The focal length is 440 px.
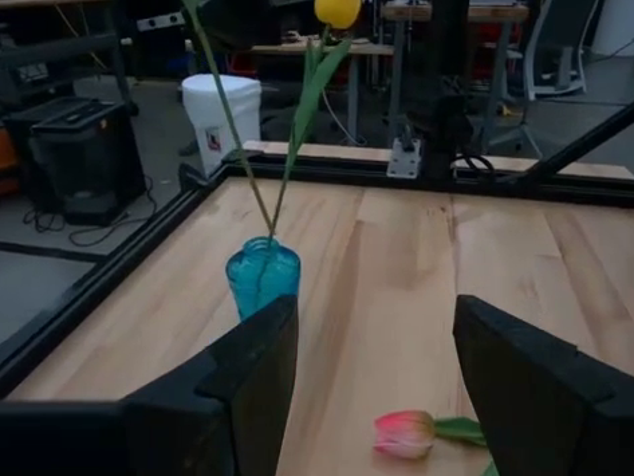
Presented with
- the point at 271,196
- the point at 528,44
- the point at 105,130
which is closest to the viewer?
the point at 271,196

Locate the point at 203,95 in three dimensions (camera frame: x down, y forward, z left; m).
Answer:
(-0.749, 2.329, 0.598)

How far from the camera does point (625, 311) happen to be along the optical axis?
44.9 cm

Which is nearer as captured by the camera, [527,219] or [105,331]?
[105,331]

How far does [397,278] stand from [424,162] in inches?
11.08

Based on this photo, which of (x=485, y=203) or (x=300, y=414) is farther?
(x=485, y=203)

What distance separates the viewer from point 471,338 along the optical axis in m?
0.092

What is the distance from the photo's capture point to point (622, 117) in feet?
1.937

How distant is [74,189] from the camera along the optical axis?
228.2 cm

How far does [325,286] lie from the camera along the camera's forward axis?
0.505 metres

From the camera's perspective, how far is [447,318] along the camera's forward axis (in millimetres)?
452

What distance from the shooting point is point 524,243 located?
570 millimetres

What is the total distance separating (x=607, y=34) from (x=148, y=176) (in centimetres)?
487.2

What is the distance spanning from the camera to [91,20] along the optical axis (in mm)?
3372

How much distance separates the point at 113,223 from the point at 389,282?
2.176 metres

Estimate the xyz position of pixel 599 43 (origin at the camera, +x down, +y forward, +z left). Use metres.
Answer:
(-2.133, 4.555, -3.099)

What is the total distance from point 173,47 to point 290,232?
0.282 meters

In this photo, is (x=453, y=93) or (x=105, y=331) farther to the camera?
(x=453, y=93)

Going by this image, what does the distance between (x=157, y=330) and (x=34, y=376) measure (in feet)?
0.360

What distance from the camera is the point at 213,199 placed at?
705mm

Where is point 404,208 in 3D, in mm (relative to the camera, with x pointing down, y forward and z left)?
(-45, 662, -134)

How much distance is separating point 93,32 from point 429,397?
3.906 m

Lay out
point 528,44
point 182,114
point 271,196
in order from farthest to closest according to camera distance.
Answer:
point 182,114 > point 528,44 > point 271,196
